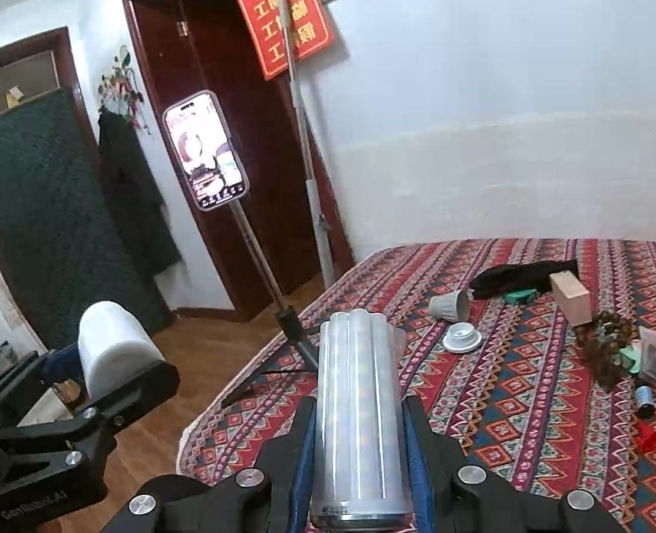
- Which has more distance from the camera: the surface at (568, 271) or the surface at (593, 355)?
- The surface at (568, 271)
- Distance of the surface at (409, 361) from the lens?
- Approx. 22.0 inches
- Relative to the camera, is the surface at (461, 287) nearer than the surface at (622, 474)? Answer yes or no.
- No
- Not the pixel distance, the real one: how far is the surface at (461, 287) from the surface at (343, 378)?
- Approx. 25.8 inches
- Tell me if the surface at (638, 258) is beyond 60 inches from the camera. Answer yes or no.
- No
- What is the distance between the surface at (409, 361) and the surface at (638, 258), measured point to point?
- Approx. 22.1 inches
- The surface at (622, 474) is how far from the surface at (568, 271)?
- Approx. 14.9 inches
